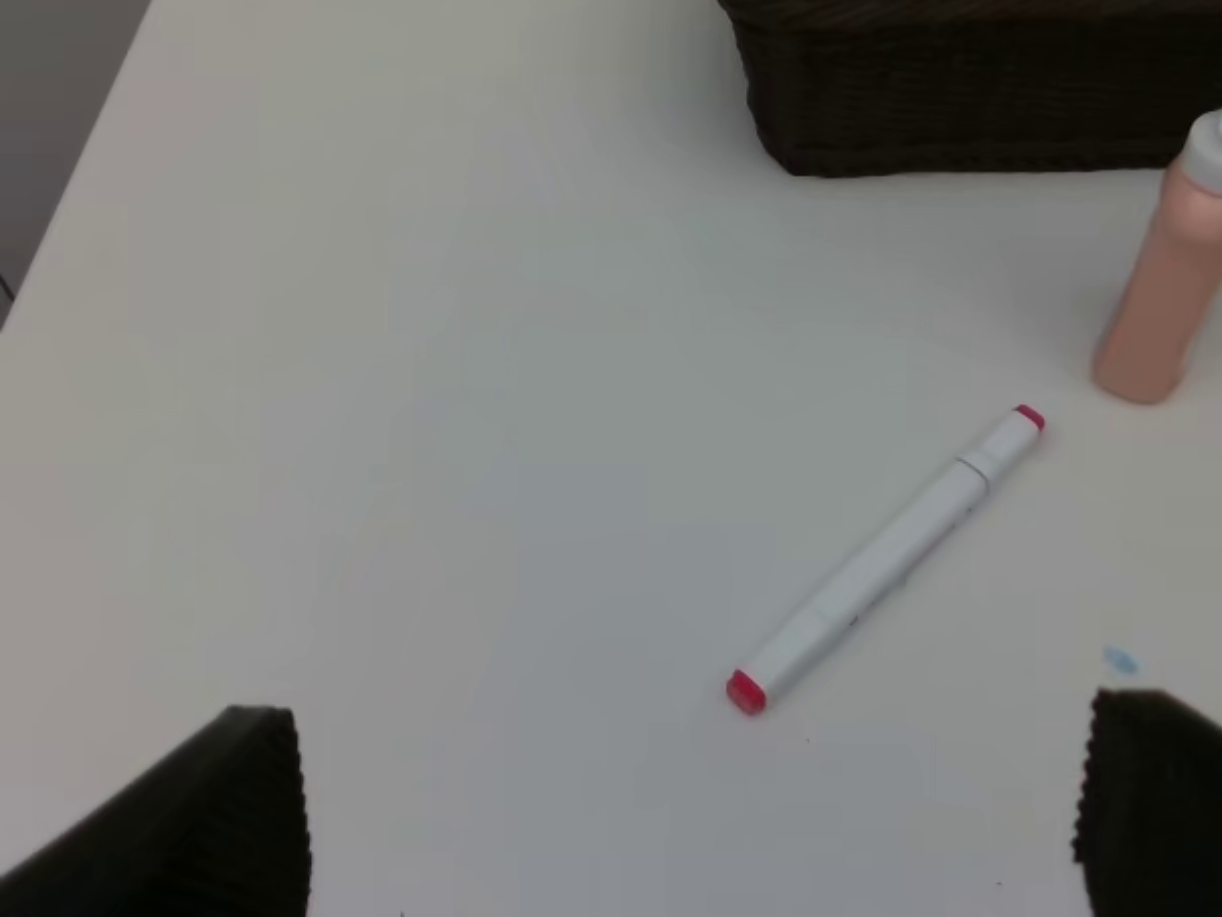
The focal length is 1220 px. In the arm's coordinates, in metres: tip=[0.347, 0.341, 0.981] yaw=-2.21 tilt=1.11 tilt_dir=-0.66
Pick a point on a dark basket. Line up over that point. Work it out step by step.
Dark basket: at (911, 57)
Where the gripper would land: below the image
Offset right in the image ≈ 0.094 m
Offset up in the image ≈ 0.334 m
Image right, in the arm's axes = (cos(yaw), sin(yaw)) = (cos(-2.21), sin(-2.21)) = (-0.597, -0.803)
Image up, in the arm's axes = (-sin(yaw), cos(yaw)) = (0.803, -0.597)
Move = offset right * image right + offset up * image up = 0.094 * (-0.597, -0.803) + 0.334 * (0.803, -0.597) = (0.212, -0.275) m
Target = tip + move = (0.347, 0.341) + (0.212, -0.275) = (0.559, 0.066) m
Length of the move = sqrt(0.212^2 + (-0.275)^2) = 0.347 m
Lined up before moving (within 0.02 m)? 0.347 >= 0.02, so no
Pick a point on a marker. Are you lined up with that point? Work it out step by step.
Marker: at (887, 557)
Where the gripper would land: below the image
Offset right in the image ≈ 0.075 m
Offset up in the image ≈ 0.163 m
Image right, in the arm's axes = (cos(yaw), sin(yaw)) = (cos(-2.21), sin(-2.21)) = (-0.597, -0.803)
Image up, in the arm's axes = (-sin(yaw), cos(yaw)) = (0.803, -0.597)
Move = offset right * image right + offset up * image up = 0.075 * (-0.597, -0.803) + 0.163 * (0.803, -0.597) = (0.086, -0.158) m
Target = tip + move = (0.347, 0.341) + (0.086, -0.158) = (0.433, 0.183) m
Length of the move = sqrt(0.086^2 + (-0.158)^2) = 0.180 m
Lined up (within 0.02 m)? 0.180 >= 0.02, so no
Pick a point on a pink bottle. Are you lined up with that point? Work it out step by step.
Pink bottle: at (1216, 187)
Where the gripper would land: below the image
Offset right in the image ≈ 0.162 m
Offset up in the image ≈ 0.226 m
Image right, in the arm's axes = (cos(yaw), sin(yaw)) = (cos(-2.21), sin(-2.21)) = (-0.597, -0.803)
Image up, in the arm's axes = (-sin(yaw), cos(yaw)) = (0.803, -0.597)
Move = offset right * image right + offset up * image up = 0.162 * (-0.597, -0.803) + 0.226 * (0.803, -0.597) = (0.085, -0.265) m
Target = tip + move = (0.347, 0.341) + (0.085, -0.265) = (0.432, 0.076) m
Length of the move = sqrt(0.085^2 + (-0.265)^2) = 0.278 m
Lined up (within 0.02 m)? 0.278 >= 0.02, so no
